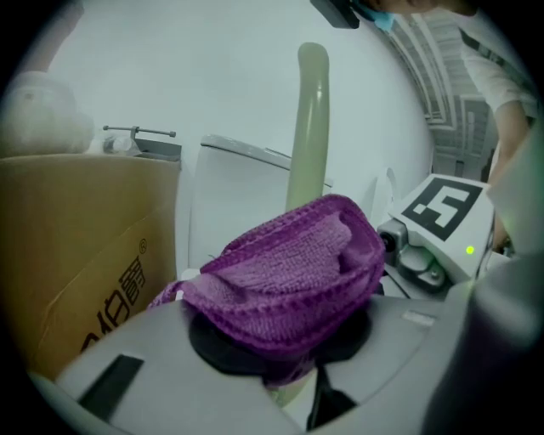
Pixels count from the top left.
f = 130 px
> What depth would a depth sensor at the camera report for pixel (382, 197)? Don't use digits.
six hundred fifteen millimetres
> How much depth separates pixel (212, 187) from pixel (188, 189)? Don't use digits.
one hundred fifty-six millimetres
> Depth check: is pixel (189, 147) in front of pixel (370, 117) from the camera's point of view? Reply YES or NO.
YES
> Is pixel (254, 99) farther from the camera than pixel (279, 178)? Reply YES or NO.
YES
> Give an estimate of the distance between pixel (370, 117) and pixel (189, 147). Don't use digits.
nine hundred ninety-four millimetres
